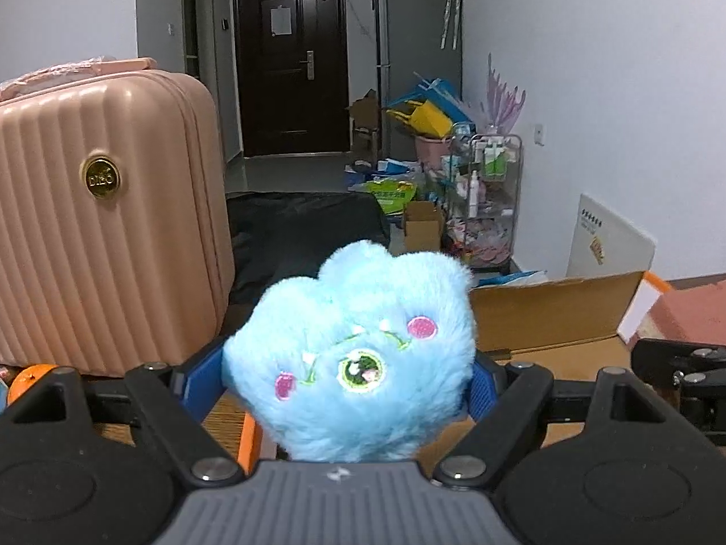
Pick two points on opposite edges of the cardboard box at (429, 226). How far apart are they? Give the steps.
Real size ≈ 18.8 cm
Endpoints: (404, 226), (443, 226)
Apparent size = 443 - 404 = 39 px
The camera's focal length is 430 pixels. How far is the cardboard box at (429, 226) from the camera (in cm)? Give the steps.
Depth = focal length * real size / apparent size = 430 * 18.8 / 39 = 207.3 cm
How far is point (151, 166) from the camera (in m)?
0.239
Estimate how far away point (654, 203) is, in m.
0.892
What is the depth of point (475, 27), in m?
2.254
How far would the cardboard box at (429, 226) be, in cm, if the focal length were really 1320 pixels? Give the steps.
Depth = focal length * real size / apparent size = 1320 * 18.8 / 39 = 636.3 cm
